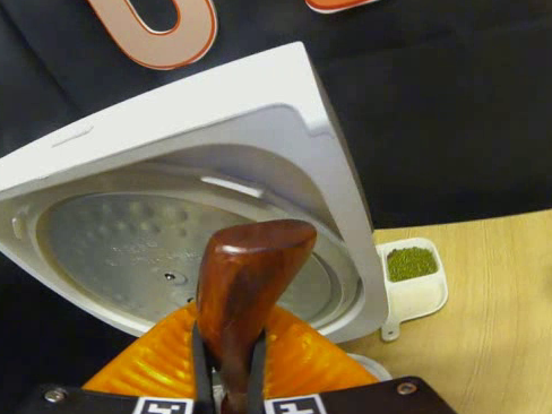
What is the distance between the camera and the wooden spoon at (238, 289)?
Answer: 3.8 in.
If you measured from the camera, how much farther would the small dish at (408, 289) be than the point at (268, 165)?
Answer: 13.0 in.
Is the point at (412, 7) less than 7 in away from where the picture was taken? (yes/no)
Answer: No.
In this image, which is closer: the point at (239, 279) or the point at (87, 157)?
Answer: The point at (239, 279).
